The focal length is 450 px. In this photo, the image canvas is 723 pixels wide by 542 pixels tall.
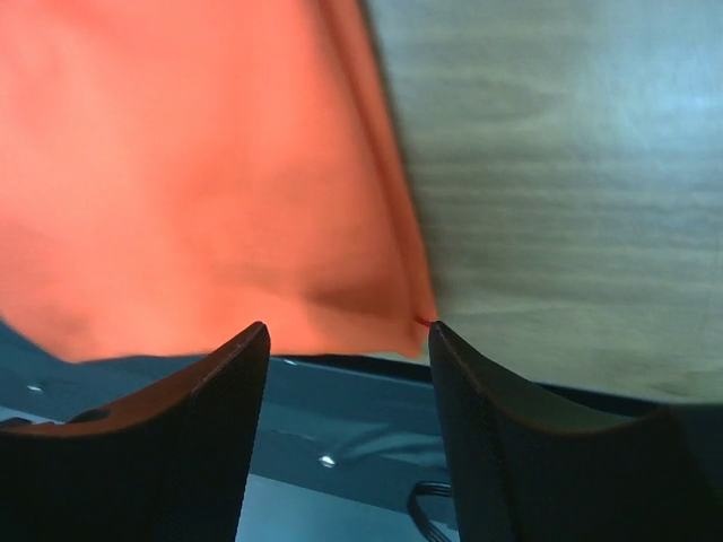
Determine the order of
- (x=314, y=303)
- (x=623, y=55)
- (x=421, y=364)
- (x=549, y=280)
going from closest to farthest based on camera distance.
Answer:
(x=623, y=55) → (x=549, y=280) → (x=314, y=303) → (x=421, y=364)

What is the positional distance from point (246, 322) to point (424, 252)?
0.267 ft

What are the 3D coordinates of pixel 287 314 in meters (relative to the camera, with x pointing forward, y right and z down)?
(0.180, -0.031, 0.017)

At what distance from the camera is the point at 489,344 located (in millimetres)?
179

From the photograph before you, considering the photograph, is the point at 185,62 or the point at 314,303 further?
the point at 314,303

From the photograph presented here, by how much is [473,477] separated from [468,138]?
0.094m

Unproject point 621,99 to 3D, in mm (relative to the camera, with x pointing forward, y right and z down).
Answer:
(115, 68, -46)

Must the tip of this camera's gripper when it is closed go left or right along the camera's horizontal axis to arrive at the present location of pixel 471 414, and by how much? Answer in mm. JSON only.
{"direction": "right", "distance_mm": 28}

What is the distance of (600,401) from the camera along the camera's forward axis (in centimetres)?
17.9

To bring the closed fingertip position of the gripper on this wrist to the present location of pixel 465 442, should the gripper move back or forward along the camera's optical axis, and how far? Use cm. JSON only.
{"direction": "back", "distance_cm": 5.4}

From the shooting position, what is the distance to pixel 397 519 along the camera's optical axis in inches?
11.28

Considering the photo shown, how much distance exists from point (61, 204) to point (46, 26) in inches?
2.68

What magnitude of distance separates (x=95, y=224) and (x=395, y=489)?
21.4cm

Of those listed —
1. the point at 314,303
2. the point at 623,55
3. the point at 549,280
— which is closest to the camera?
the point at 623,55

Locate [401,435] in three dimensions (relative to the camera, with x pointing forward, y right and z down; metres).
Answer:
(0.232, 0.019, 0.085)

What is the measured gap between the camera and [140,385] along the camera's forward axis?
0.288 metres

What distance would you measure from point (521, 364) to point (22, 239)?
22.6 centimetres

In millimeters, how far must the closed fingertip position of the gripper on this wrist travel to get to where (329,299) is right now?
25

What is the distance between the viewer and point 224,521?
0.101 m

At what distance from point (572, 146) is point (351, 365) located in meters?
0.137

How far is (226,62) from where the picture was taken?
130 mm

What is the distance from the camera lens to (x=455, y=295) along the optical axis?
169 millimetres

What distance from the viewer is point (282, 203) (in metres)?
0.151

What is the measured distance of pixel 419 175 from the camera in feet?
0.476

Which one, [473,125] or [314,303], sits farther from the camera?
[314,303]

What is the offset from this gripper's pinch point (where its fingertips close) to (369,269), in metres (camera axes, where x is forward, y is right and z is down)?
(0.010, 0.008, -0.021)

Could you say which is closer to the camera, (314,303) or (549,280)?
(549,280)
